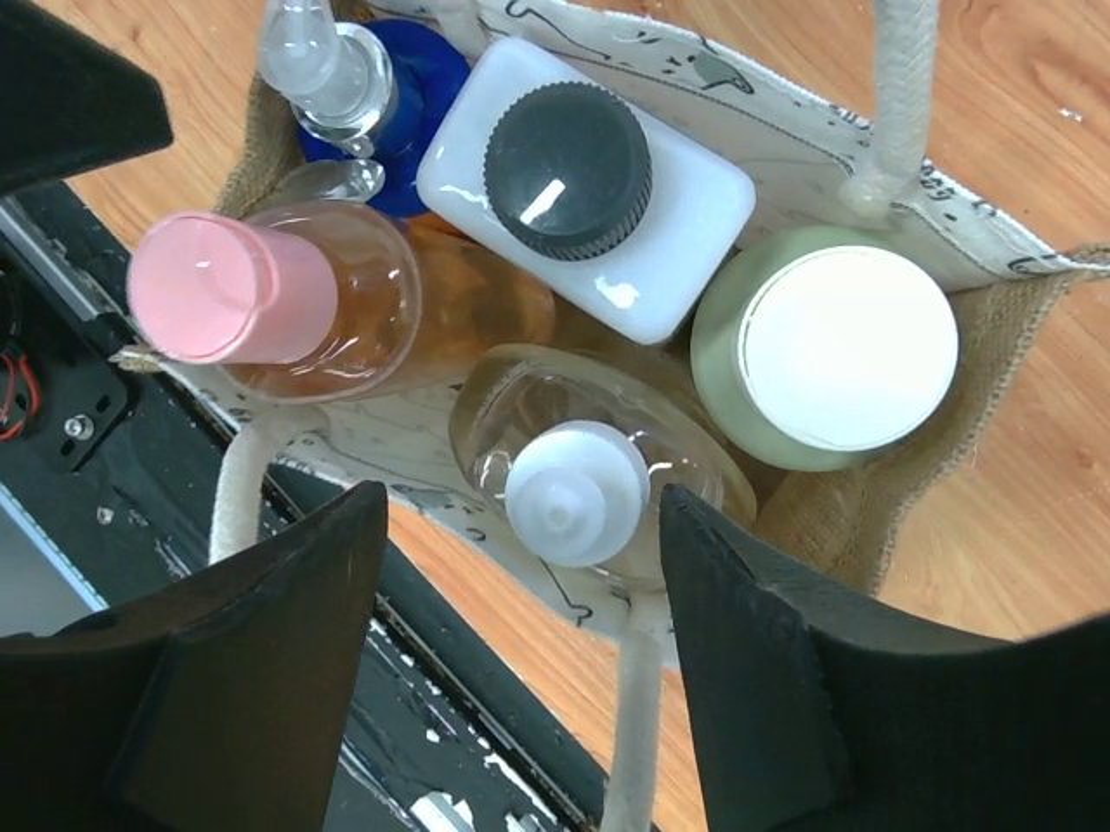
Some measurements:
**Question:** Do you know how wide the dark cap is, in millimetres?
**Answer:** 34 millimeters

